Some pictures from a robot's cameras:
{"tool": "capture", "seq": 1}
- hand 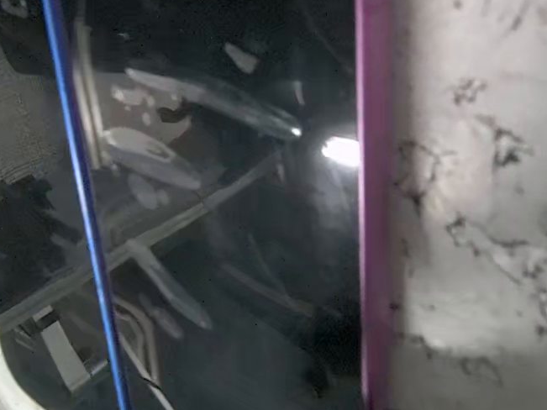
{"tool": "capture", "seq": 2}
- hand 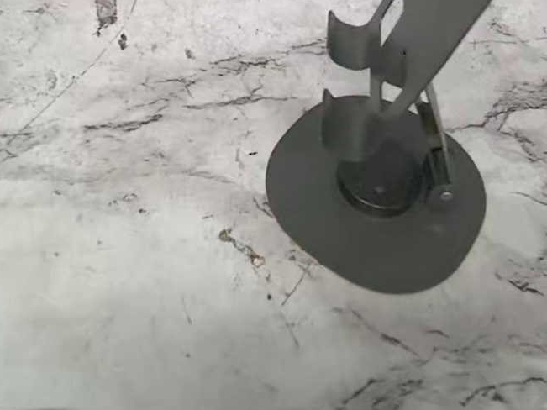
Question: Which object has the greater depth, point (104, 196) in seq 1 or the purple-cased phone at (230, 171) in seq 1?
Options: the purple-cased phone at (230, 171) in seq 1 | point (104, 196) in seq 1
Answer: point (104, 196) in seq 1

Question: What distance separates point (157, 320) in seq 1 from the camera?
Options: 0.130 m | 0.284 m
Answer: 0.130 m

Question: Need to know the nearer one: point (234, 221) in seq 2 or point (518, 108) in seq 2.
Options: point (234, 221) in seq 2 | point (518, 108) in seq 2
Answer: point (234, 221) in seq 2

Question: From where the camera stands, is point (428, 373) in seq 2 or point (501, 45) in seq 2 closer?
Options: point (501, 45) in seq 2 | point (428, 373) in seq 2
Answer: point (428, 373) in seq 2

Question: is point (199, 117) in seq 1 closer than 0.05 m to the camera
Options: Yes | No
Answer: No

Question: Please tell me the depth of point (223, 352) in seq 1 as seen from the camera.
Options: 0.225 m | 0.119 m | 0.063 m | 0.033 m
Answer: 0.119 m

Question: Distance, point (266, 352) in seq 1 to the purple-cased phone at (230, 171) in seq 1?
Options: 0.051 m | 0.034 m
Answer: 0.034 m

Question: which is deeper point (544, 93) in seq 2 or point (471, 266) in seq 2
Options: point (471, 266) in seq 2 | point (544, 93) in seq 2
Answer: point (544, 93) in seq 2

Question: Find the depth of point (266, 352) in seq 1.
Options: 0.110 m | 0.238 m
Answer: 0.110 m

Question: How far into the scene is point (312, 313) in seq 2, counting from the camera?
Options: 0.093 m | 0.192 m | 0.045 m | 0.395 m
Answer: 0.192 m

